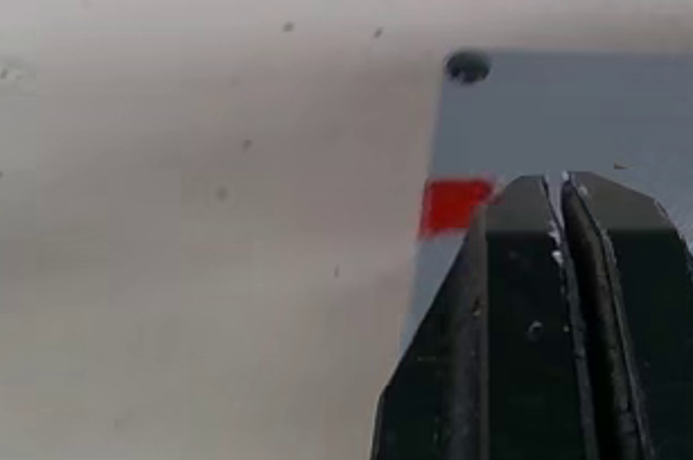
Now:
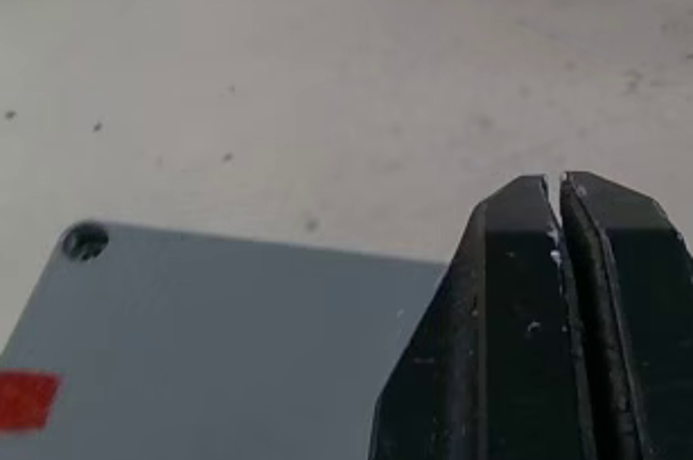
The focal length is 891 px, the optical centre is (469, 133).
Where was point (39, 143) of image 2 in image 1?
[324, 50]
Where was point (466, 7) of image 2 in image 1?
out of view
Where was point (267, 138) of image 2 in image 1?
[550, 31]
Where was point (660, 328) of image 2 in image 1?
on the gripper
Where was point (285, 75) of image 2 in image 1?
out of view
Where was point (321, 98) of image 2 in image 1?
out of view
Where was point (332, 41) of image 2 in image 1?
out of view
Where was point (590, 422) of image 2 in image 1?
on the gripper
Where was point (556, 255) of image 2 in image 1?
on the gripper
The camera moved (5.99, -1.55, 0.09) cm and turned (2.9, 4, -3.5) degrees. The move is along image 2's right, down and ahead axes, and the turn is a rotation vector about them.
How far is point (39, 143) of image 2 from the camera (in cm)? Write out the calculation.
Match in image 1: (324, 50)
Lens distortion: small
With the camera's turn undone = (324, 50) rotated by (-2.9, -4, 3.5) degrees = (264, 84)
Shift in x = 264 − 39 = 225 px
Pixels from centre = 264 − 469 = -205 px
Depth = (focal length × move right − pixels from centre × move ahead) / shift = (891 × 5.99 − (-205) × 0.09) / 225 = (5337.09 − (-18.45)) / 225 = 5355.54 / 225 = 23.8 cm
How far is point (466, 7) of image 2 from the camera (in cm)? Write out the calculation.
Match in image 1: out of view, so can't triangulate
Depth ≈ 27.5 cm
